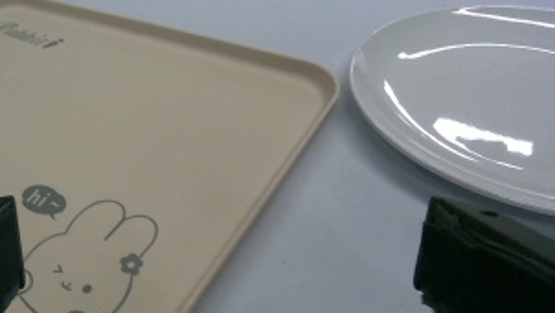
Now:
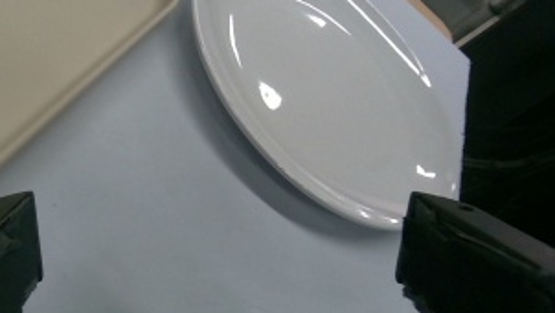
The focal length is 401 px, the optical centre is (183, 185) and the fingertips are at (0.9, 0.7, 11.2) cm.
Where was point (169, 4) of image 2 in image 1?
[333, 97]
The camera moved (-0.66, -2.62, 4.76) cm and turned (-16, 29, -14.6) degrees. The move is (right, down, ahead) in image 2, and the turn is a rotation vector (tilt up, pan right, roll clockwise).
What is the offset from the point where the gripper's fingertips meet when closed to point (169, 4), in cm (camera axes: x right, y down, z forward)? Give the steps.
Same point in image 1: (333, 97)
Lens distortion: small
Without the rotation = (333, 97) rotated by (16, -29, 14.6) degrees = (160, -4)
Disparity in x = 160 - 169 = -9 px, too small to triangulate
Depth by eye ~ 20.2 cm
Right of the camera = (x - centre x) * depth / focal length = (169 - 183) * 20.2 / 401 = -0.7 cm
Down from the camera = (y - centre y) * depth / focal length = (4 - 185) * 20.2 / 401 = -9.1 cm
From the fingertips = (right, down, depth) - fingertips = (-0.7, -9.1, 20.2) - (0.9, 0.7, 11.2) = (-1.6, -9.8, 9.0) cm
Between the fingers? no
